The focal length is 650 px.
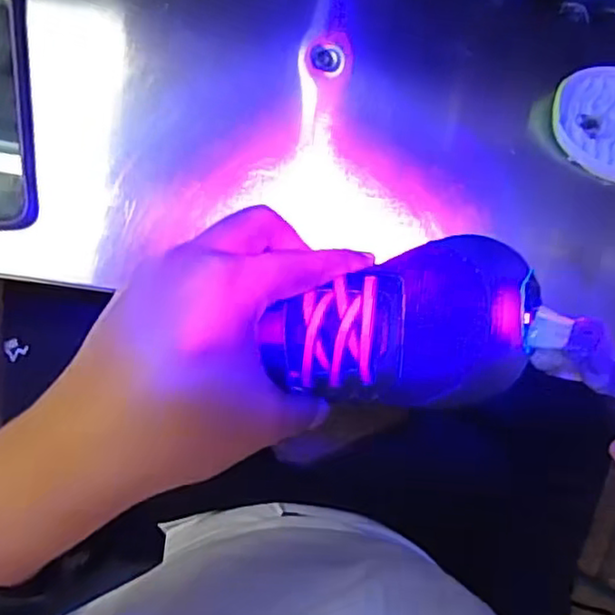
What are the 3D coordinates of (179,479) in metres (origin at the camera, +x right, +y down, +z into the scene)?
(-0.049, 0.067, 0.257)

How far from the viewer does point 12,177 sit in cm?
43.2

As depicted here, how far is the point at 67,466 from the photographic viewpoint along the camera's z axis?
9.64 inches

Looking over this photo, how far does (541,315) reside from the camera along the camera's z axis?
231mm

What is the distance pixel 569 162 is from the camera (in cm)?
46.3

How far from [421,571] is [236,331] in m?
0.234

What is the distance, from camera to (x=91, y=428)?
0.246 metres

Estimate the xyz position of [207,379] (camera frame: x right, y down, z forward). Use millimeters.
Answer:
(-37, 28, 254)

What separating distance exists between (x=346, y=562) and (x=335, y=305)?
191 mm

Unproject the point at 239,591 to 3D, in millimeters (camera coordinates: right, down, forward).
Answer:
(-38, 166, 378)

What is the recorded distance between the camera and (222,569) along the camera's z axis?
40.4cm

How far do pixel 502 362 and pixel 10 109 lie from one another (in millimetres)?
357

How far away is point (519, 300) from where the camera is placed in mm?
232

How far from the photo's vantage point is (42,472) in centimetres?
24.5

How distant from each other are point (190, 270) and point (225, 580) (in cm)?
22.4

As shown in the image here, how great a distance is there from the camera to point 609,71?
45.7 cm

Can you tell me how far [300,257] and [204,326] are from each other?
5.3 centimetres

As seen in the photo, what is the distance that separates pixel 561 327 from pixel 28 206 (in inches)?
13.88
